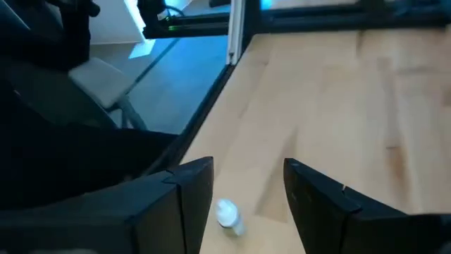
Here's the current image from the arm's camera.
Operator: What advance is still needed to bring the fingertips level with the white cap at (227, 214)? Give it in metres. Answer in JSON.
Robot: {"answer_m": 0.043}
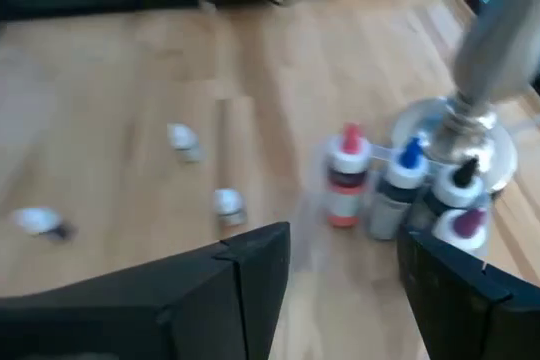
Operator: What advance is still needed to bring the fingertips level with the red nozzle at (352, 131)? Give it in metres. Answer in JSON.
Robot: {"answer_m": 0.128}
